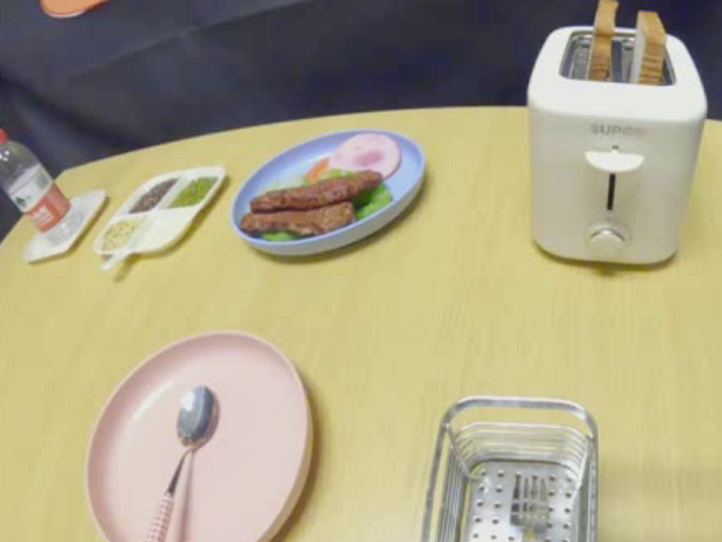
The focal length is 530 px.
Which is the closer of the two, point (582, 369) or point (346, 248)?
point (582, 369)

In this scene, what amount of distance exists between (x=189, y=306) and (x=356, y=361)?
209 millimetres

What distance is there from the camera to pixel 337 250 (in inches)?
20.29

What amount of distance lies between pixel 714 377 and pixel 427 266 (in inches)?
10.16

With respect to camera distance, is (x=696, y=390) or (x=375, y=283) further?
(x=375, y=283)

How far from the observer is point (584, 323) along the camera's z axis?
369mm

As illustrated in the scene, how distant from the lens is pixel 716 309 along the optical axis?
1.110 feet

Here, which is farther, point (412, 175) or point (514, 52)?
point (514, 52)

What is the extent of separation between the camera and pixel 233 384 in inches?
16.25

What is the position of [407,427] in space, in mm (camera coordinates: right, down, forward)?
(29, 121, 348)

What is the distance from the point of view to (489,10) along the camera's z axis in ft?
2.094

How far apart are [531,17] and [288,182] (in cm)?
40.2

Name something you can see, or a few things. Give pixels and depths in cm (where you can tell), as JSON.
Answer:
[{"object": "wire cutlery holder", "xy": [511, 496]}, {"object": "small bottle", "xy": [25, 182]}, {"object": "white toaster", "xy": [617, 144], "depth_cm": 31.6}, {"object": "pink plate", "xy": [210, 460], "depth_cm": 37.1}, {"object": "divided condiment dish", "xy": [159, 213], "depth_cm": 63.1}]

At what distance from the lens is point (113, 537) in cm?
31.9

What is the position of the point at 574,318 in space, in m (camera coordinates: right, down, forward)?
(0.159, 0.039, 0.375)

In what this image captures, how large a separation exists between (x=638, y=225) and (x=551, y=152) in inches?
3.65

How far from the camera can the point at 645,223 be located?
0.354m

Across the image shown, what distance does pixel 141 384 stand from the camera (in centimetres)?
42.5
